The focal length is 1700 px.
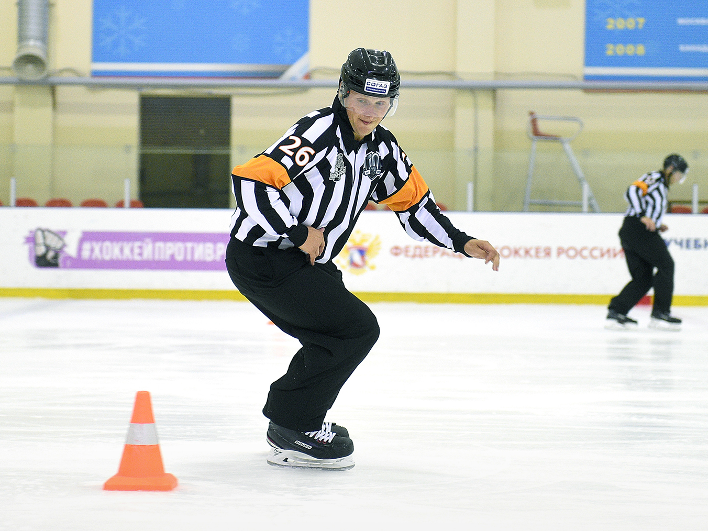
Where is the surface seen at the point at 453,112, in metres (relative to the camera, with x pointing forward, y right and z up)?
(24.24, 1.42, 2.18)

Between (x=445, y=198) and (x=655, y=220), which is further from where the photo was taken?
(x=445, y=198)

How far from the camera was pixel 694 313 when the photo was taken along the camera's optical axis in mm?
16588

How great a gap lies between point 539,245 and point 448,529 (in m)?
14.5

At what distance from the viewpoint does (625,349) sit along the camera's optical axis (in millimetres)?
11122

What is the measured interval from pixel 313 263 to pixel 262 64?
1942cm

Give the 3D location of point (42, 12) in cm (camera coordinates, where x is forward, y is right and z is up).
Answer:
(2359, -431, 350)

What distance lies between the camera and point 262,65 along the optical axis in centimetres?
2392

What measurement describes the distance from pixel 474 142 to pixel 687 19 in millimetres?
3370

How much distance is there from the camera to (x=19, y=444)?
5.46 m

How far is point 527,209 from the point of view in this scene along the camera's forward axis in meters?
18.8

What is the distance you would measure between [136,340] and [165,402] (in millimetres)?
4441

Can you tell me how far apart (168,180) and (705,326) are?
8496 mm

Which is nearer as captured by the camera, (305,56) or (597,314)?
(597,314)

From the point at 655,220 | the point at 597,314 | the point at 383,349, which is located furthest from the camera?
the point at 597,314

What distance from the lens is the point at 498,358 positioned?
1012cm

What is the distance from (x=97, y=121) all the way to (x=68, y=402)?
58.6 feet

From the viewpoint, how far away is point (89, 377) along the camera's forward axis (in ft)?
27.2

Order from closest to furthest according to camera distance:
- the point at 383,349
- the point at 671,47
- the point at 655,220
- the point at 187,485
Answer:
1. the point at 187,485
2. the point at 383,349
3. the point at 655,220
4. the point at 671,47

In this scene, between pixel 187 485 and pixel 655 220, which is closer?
pixel 187 485

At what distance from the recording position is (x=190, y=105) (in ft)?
80.2

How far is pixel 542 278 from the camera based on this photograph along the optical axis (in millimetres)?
18159

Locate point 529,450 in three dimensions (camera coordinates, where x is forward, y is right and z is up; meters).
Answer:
(5.51, 0.57, -0.60)
